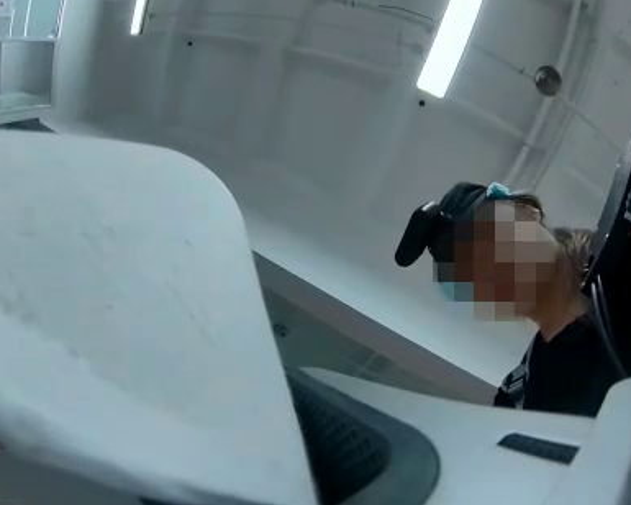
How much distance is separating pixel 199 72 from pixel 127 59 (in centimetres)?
133.4

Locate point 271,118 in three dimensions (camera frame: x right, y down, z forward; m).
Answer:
(-0.476, -1.517, 2.550)

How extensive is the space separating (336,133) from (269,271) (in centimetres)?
167.2

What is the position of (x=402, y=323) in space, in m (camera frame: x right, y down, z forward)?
(0.567, 0.462, 1.558)

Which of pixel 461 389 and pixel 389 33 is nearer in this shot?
pixel 461 389

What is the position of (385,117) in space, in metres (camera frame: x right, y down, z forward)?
(0.695, -1.282, 2.167)

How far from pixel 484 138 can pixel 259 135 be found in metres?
2.32

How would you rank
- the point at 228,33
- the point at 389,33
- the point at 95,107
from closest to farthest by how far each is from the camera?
1. the point at 389,33
2. the point at 228,33
3. the point at 95,107

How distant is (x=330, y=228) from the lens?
2.29 meters

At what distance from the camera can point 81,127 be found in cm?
234.3

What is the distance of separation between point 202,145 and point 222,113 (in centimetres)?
46.8

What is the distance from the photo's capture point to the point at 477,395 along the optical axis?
4.479ft

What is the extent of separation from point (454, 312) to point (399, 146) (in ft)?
5.11

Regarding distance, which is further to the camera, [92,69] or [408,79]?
[92,69]

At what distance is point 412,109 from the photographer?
2048mm

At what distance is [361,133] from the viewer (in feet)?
7.59

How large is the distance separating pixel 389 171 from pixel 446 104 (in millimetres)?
822

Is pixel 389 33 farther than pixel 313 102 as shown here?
No

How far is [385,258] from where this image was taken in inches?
85.27

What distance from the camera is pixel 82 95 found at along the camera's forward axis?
2.46 meters

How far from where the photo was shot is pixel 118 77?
252.9 centimetres

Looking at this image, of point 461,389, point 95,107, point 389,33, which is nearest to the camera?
point 461,389

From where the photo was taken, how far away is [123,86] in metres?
2.60
